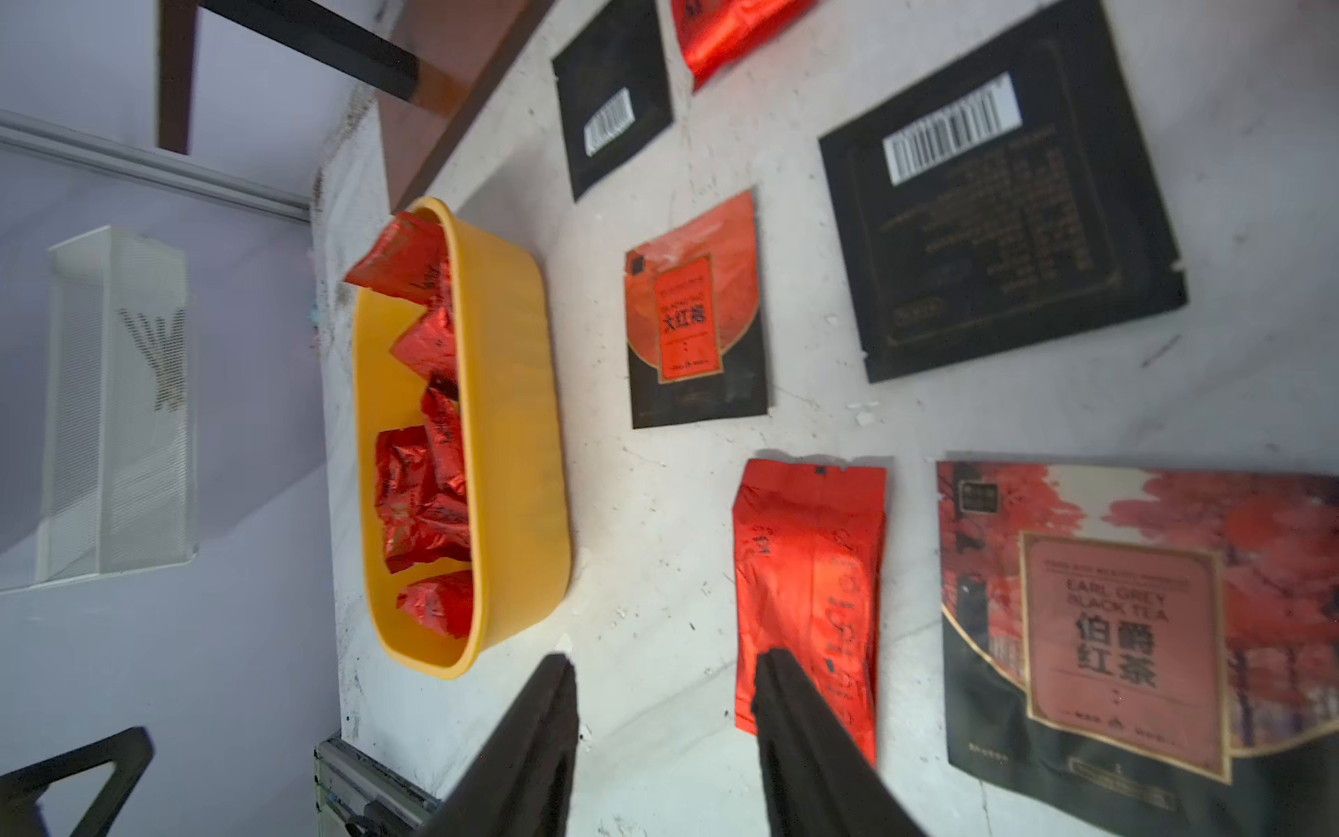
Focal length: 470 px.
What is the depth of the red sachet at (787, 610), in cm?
17.4
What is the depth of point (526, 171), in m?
0.313
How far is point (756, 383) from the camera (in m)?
0.194
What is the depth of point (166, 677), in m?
0.544
